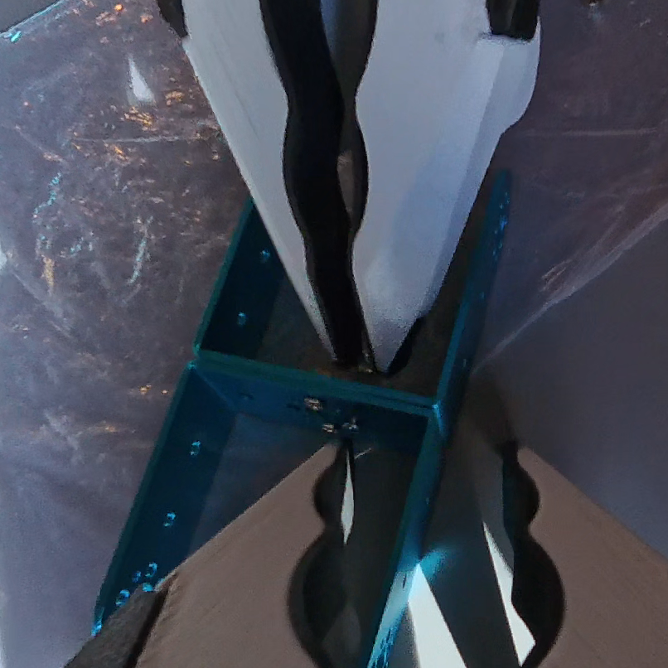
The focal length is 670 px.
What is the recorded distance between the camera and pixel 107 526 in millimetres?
165

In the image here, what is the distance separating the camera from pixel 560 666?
0.228 ft

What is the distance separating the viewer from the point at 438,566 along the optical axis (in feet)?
0.47

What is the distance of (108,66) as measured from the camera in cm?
23.7

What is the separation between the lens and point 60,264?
0.675 ft

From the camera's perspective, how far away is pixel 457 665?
0.426 ft

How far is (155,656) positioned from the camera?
0.08m

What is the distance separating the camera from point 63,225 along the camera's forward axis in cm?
21.2

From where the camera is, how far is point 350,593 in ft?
0.47
